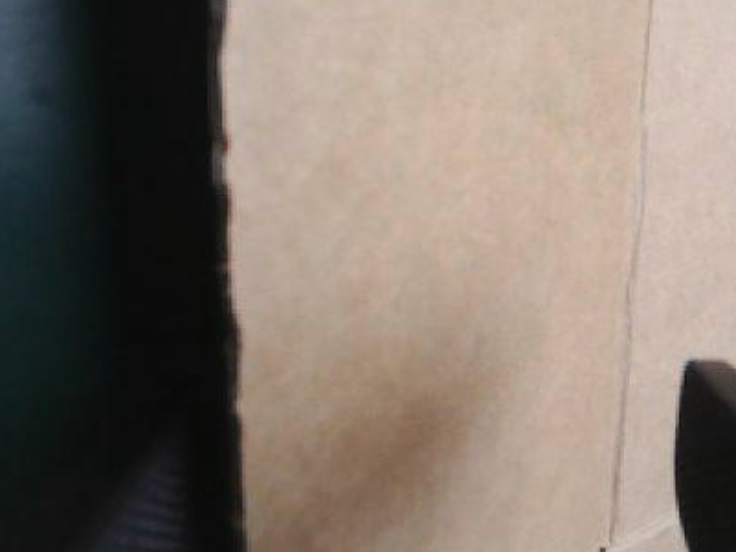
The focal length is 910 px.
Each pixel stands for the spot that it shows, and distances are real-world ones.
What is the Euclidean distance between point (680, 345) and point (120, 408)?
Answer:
127 mm.
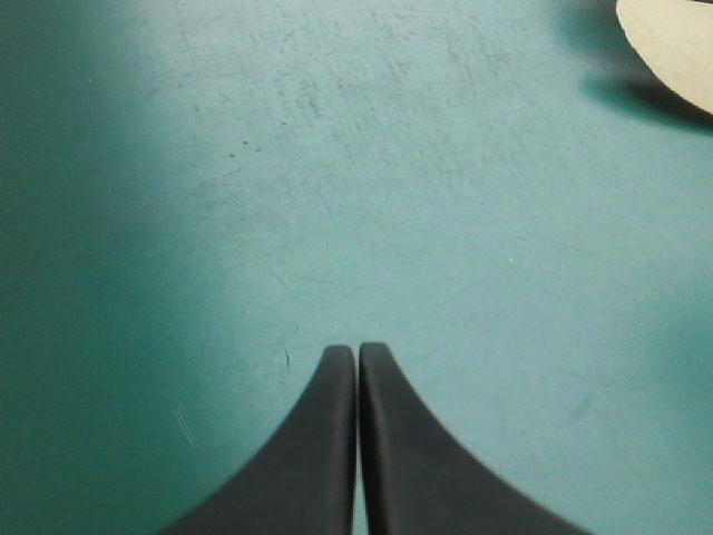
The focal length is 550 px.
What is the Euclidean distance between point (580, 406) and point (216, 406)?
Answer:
176 mm.
